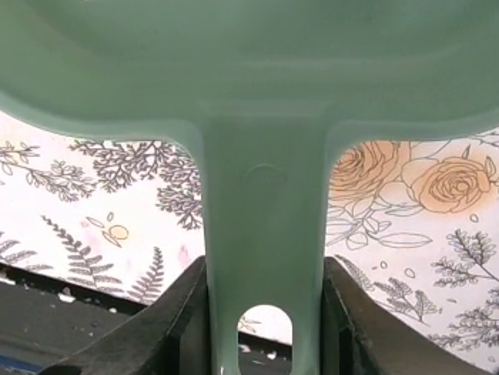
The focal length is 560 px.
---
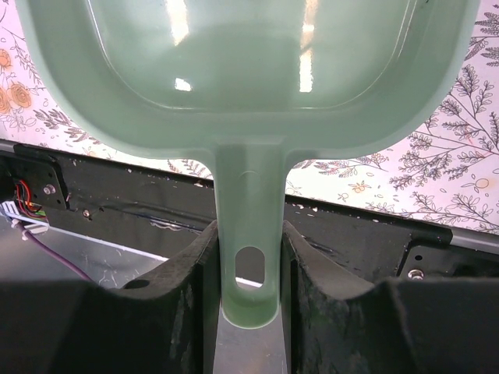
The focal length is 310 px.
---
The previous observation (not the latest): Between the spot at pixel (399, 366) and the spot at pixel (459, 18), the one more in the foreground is the spot at pixel (399, 366).
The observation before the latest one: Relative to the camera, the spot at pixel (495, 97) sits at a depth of 11 centimetres.
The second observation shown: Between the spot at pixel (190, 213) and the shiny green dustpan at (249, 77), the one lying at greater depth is the spot at pixel (190, 213).
